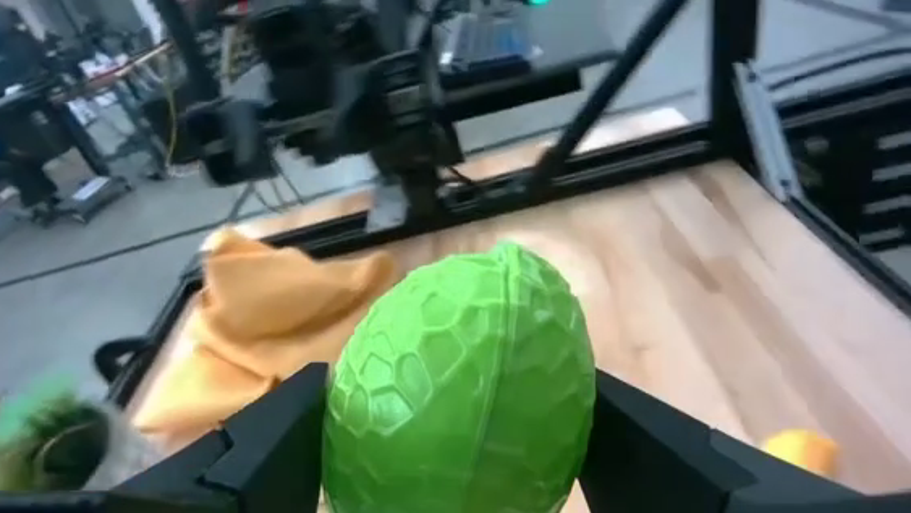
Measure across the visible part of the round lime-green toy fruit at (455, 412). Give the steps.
True span ~ 4.4 cm
Opposite edges: (327, 412), (591, 412)
Span in the image = 591 - 327 = 264 px
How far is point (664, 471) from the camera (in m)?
0.07
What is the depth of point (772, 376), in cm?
39.3
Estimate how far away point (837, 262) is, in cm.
45.6
